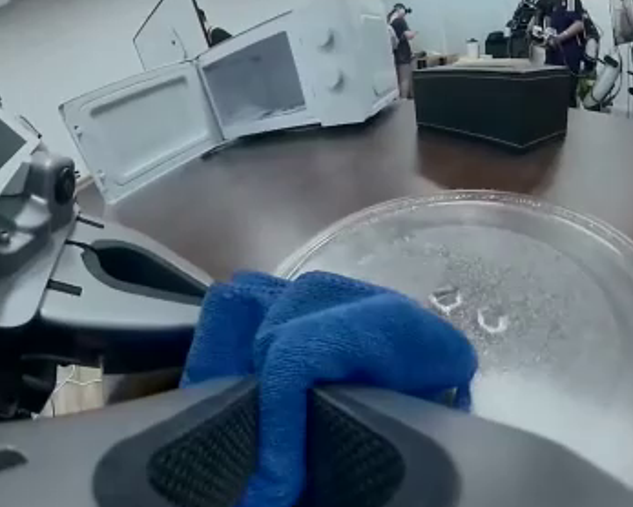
Pick the nearer of pixel (413,104) and pixel (477,51). Pixel (413,104)
In this picture, how far from the camera is pixel (396,196)? Give it in centimetres. 27.3 centimetres
what depth is pixel (509,382) at
Give it in centimetres. 10.6 centimetres
From the camera, how far is pixel (90,62)? Give it in centimetres. 209.7 centimetres
what is distance between pixel (42,400) and pixel (413,104)
Give it in centimetres. 77.8 centimetres
Determine whether pixel (42,400) or pixel (59,62) is closer to the camera. Pixel (42,400)
